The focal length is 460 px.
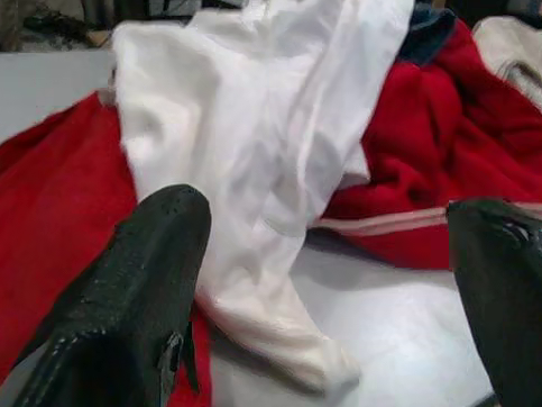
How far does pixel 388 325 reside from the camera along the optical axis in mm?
244

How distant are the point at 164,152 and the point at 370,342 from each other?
0.470 ft

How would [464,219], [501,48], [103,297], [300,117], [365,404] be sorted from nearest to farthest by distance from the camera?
1. [103,297]
2. [464,219]
3. [365,404]
4. [300,117]
5. [501,48]

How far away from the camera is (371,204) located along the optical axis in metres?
0.299

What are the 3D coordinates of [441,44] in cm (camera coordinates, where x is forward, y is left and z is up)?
(39.8, -15.3, 14.2)

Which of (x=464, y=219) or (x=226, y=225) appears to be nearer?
(x=464, y=219)

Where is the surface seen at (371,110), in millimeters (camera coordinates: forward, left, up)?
(323, -73, 66)

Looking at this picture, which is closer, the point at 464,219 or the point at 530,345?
the point at 530,345

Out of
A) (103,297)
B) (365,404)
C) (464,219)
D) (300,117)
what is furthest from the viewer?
(300,117)

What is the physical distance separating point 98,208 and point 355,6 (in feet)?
0.840

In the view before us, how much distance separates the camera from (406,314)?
251mm

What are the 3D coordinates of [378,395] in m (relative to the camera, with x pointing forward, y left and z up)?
(0.207, -0.048, -0.086)

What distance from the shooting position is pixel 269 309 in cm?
22.2

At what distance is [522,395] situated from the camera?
0.239 ft

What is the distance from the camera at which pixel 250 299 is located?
21.8 cm

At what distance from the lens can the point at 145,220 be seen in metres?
0.081

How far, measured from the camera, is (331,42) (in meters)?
0.321

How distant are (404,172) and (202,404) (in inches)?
8.08

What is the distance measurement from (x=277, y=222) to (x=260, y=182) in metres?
0.024

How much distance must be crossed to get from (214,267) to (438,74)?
262 mm

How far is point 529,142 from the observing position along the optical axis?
1.203ft

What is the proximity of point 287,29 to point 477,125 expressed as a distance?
0.186 m
